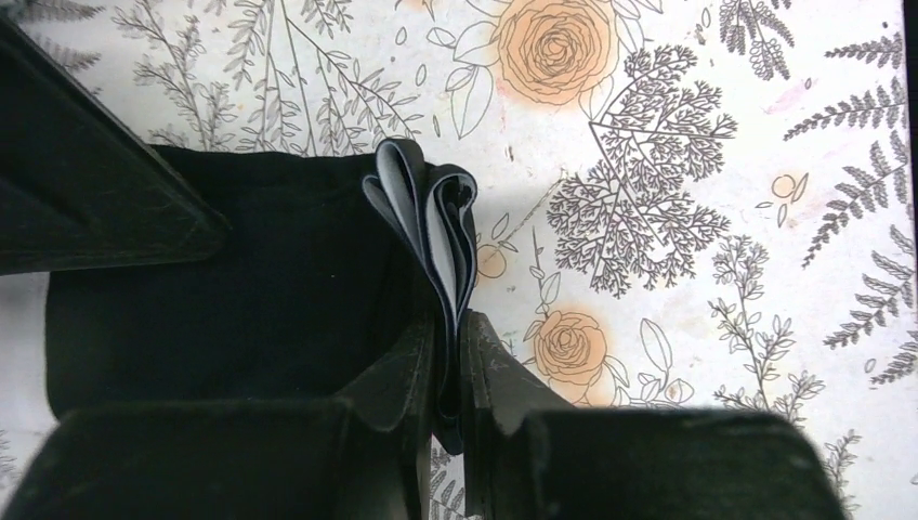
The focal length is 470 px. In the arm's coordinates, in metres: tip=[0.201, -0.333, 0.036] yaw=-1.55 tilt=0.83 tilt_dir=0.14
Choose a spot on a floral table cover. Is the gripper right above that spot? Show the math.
Floral table cover: pixel (673, 130)
Going straight down, the gripper lands at: (464, 311)
Offset right in the picture ≈ 0.072 m
Offset up in the picture ≈ 0.064 m
Picture right, in the arm's axes = (cos(yaw), sin(yaw)) = (cos(-1.55), sin(-1.55)) = (0.021, -1.000)
Picture up, in the arm's axes = (-sin(yaw), cos(yaw)) = (1.000, 0.021)
Move = offset right · picture right + offset up · picture up = 0.072 · (0.021, -1.000) + 0.064 · (1.000, 0.021) = (0.066, -0.071) m
New position = tip + move = (0.201, -0.333) + (0.066, -0.071) = (0.267, -0.404) m
Distance to move = √(0.066² + (-0.071)²) = 0.097 m
Lined up (within 0.02 m)? 0.097 ≥ 0.02, so no
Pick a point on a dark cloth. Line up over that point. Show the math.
Dark cloth: pixel (262, 322)
Going straight down, the gripper lands at: (464, 311)
Offset right in the picture ≈ -0.070 m
Offset up in the picture ≈ -0.003 m
Picture right, in the arm's axes = (cos(yaw), sin(yaw)) = (cos(-1.55), sin(-1.55)) = (0.021, -1.000)
Picture up, in the arm's axes = (-sin(yaw), cos(yaw)) = (1.000, 0.021)
Move = offset right · picture right + offset up · picture up = -0.070 · (0.021, -1.000) + (-0.003) · (1.000, 0.021) = (-0.004, 0.070) m
New position = tip + move = (0.201, -0.333) + (-0.004, 0.070) = (0.197, -0.263) m
Distance to move = √((-0.004)² + 0.070²) = 0.070 m
Already lined up (within 0.02 m)? 0.070 ≥ 0.02, so no
